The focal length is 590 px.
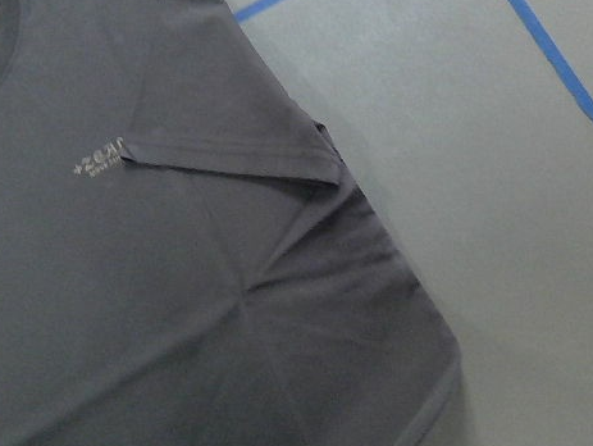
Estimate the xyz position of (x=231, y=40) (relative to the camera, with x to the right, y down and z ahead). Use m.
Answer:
(-0.050, -0.141, 0.462)

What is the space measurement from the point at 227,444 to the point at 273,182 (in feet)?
0.58

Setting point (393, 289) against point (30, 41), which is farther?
point (30, 41)

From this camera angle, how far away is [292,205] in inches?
16.31

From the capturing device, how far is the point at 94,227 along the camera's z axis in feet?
1.46

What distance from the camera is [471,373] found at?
36.0 centimetres

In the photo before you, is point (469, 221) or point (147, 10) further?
point (147, 10)

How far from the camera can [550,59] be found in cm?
39.9

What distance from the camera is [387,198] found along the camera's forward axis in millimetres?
402

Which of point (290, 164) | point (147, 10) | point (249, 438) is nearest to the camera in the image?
point (249, 438)

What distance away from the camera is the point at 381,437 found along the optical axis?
36.2cm

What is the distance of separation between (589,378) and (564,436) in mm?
37

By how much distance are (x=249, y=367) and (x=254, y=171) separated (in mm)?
137

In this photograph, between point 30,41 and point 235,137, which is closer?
point 235,137

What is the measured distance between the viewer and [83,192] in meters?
0.46

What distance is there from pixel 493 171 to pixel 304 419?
0.20 m

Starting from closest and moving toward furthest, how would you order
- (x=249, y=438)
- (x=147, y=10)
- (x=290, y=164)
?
(x=249, y=438) → (x=290, y=164) → (x=147, y=10)

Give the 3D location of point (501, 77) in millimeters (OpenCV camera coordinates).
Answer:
(142, -101, 404)

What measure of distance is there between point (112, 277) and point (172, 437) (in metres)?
0.12

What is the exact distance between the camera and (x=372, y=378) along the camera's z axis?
1.221 ft

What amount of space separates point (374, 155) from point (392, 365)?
143 mm

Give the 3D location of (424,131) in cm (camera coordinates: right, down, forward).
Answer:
(8.9, -6.4, 40.7)

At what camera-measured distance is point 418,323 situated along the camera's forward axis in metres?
0.38
